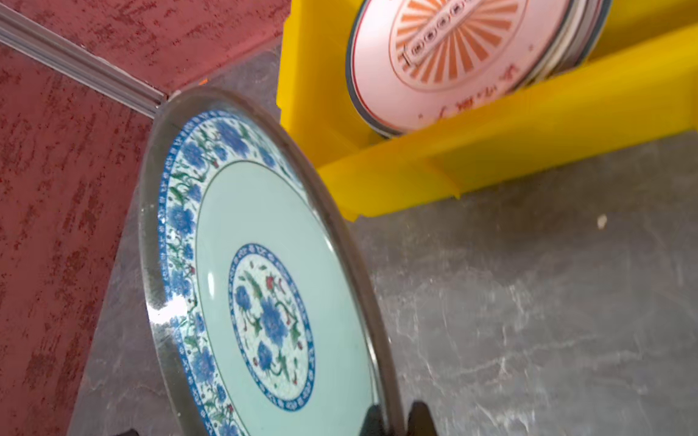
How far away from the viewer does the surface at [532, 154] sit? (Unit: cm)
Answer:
25.1 cm
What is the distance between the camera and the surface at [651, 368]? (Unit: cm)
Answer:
21.0 cm
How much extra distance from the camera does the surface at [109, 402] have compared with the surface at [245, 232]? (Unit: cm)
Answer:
40.0 cm
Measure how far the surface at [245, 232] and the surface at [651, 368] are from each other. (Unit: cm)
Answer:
22.2 cm
